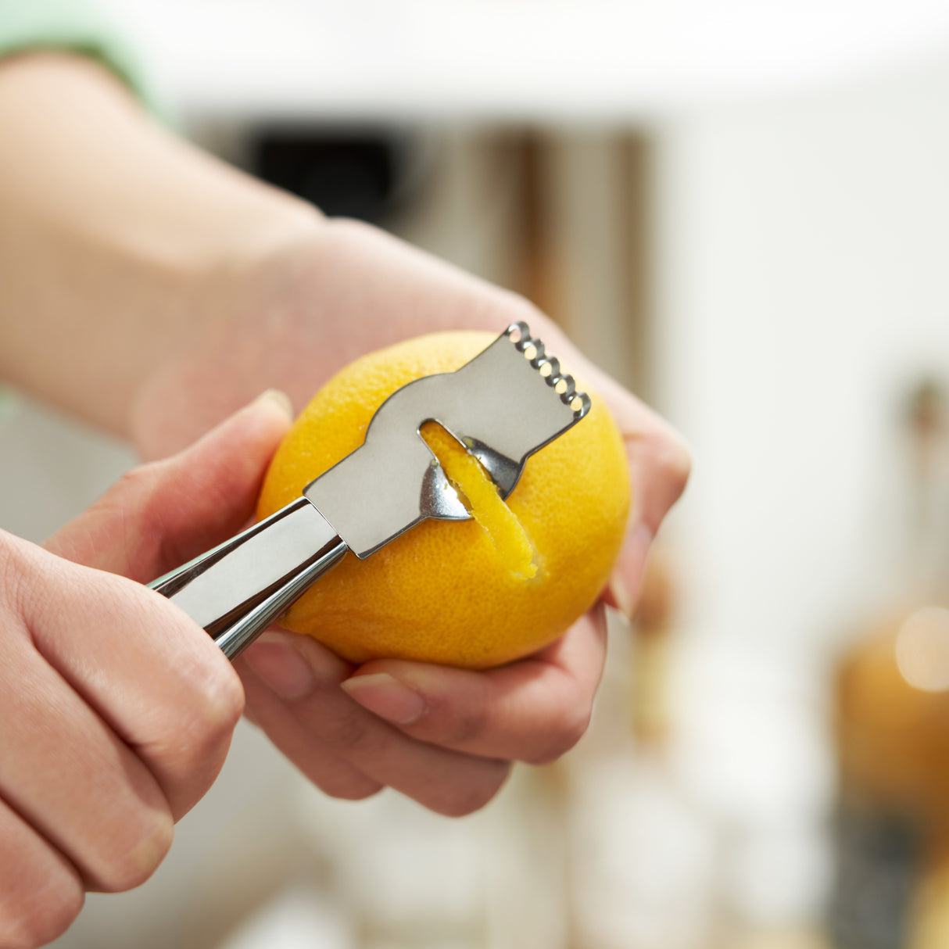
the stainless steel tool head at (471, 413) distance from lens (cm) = 25
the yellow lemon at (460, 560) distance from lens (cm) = 25
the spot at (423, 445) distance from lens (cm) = 25
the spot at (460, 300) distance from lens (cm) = 33
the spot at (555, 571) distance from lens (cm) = 26
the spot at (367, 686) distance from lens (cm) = 26
